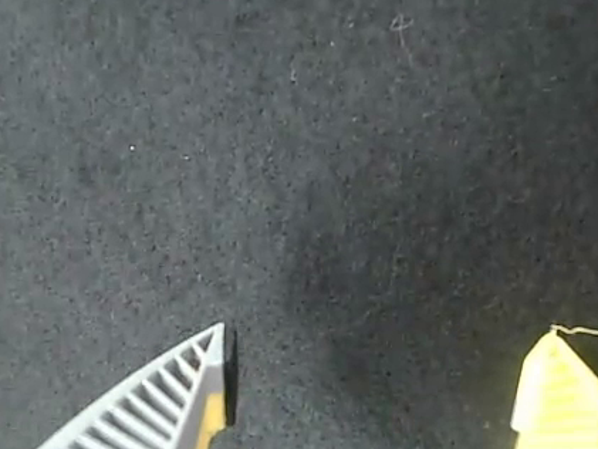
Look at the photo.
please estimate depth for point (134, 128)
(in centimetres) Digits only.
18
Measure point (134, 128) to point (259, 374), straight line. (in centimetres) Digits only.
8
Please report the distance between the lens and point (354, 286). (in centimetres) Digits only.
15
